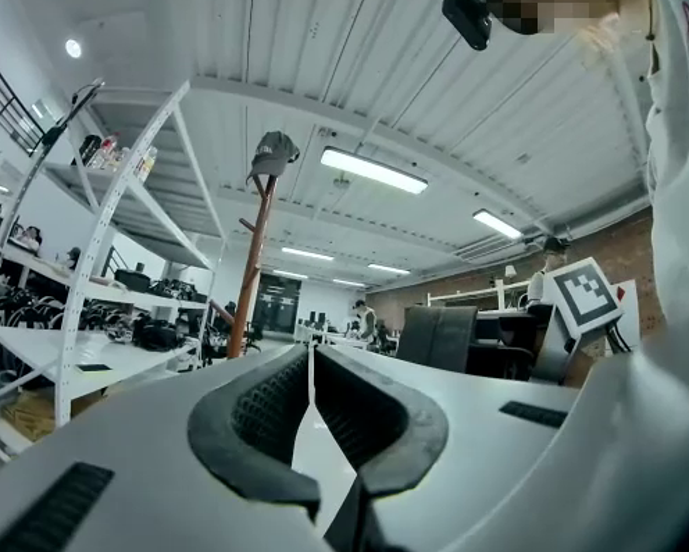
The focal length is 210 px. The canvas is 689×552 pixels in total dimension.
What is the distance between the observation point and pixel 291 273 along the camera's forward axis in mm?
5021

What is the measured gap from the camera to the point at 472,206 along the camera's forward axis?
299.8 centimetres

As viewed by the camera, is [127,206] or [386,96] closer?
[127,206]

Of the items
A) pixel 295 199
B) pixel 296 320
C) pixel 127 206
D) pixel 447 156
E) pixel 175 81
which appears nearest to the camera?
pixel 127 206

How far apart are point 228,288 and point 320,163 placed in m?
4.22

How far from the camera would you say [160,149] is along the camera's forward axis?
786 mm

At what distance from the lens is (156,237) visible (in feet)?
3.71

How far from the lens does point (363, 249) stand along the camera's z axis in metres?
5.02

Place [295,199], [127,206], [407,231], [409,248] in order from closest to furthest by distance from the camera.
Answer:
1. [127,206]
2. [295,199]
3. [407,231]
4. [409,248]

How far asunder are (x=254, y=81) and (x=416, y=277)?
506.4 cm

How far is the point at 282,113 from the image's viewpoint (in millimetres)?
1432

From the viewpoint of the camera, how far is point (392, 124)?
1.74m

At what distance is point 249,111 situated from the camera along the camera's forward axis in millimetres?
1548

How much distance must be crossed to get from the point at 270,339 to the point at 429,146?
5.22 meters

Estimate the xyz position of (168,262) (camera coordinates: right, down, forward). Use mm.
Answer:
(-2090, -107, 1985)

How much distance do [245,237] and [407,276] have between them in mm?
4183

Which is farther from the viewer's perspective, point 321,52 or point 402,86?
point 402,86

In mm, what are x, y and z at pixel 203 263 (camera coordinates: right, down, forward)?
(-1316, -88, 1695)

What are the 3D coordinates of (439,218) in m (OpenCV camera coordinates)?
(1.675, -0.946, 3.481)

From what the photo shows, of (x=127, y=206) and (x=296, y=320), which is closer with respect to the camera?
(x=127, y=206)

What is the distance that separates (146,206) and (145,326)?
1.07 m

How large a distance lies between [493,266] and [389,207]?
2905 mm

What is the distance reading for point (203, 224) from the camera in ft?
6.18
